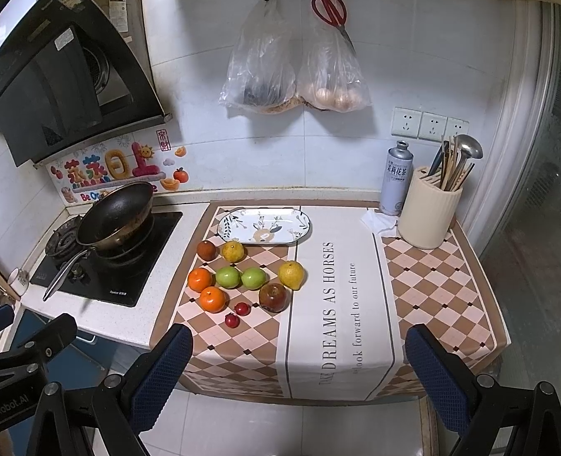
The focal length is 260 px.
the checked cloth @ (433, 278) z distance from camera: 23.3 inches.
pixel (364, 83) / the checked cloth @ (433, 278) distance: 21.2 inches.
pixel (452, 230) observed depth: 28.8 inches.
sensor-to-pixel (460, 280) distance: 22.7 inches.
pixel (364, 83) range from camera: 21.3 inches.
